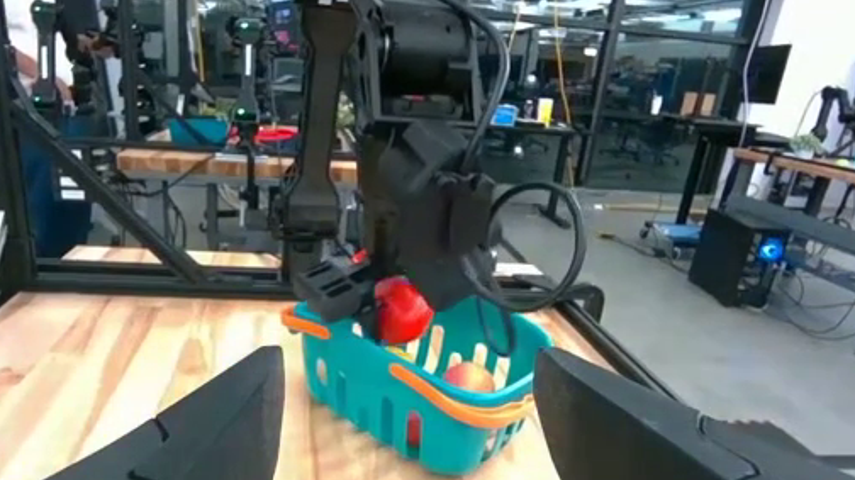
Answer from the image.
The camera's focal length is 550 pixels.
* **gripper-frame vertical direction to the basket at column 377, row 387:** Down.
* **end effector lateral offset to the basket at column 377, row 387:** Left by 1.0 centimetres.
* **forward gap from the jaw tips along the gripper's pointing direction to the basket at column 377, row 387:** 29.4 centimetres.
